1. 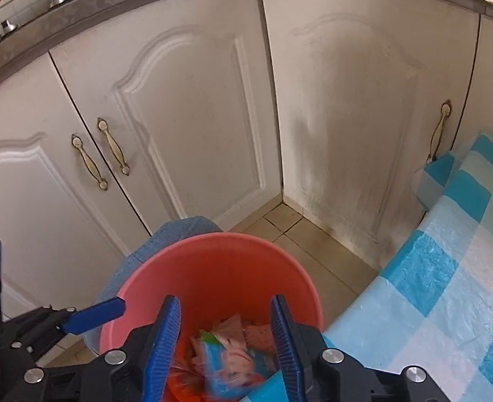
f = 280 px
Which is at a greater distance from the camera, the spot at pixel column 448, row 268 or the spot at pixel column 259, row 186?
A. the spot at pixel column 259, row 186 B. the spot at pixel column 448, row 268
A
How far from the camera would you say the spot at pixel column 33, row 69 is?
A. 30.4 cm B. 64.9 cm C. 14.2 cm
A
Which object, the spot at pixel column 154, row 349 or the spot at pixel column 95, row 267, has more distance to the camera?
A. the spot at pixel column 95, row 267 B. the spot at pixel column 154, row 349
A
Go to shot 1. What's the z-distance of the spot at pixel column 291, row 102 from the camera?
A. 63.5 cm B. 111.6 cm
A
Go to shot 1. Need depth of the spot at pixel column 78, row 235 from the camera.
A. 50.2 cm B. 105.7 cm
A
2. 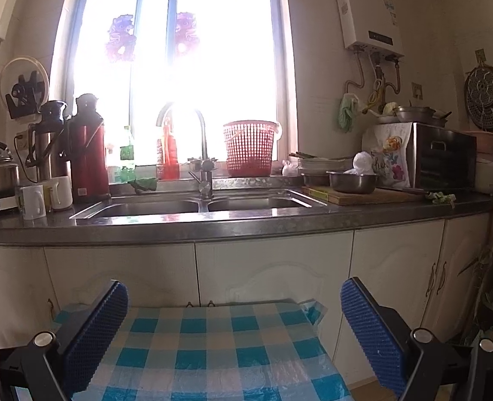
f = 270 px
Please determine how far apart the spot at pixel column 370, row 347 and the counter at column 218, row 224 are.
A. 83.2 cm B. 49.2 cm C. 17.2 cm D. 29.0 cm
B
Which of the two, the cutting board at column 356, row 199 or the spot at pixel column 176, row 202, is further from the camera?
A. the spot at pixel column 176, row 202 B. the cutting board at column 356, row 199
A
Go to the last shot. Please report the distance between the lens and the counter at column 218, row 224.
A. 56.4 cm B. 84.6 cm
A
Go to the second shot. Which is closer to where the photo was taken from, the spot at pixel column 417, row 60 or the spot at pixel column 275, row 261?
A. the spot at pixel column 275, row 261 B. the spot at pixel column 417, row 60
A
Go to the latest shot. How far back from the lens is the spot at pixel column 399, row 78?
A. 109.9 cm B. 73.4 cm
A
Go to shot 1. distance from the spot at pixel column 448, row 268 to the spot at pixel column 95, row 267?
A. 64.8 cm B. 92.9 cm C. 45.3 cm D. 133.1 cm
A
